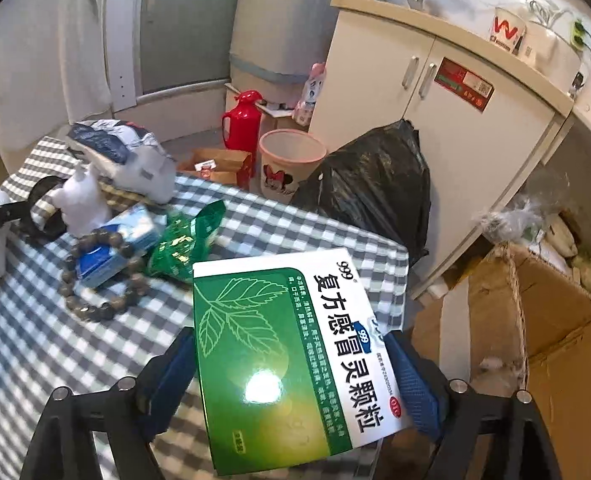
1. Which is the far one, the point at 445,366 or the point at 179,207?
The point at 179,207.
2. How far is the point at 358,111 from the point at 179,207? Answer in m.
About 0.698 meters.
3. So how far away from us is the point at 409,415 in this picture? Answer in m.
About 0.079 meters.
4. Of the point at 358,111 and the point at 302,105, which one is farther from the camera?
The point at 302,105.
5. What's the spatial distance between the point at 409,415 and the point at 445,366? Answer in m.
About 0.065 meters.
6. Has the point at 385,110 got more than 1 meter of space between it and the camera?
Nope.
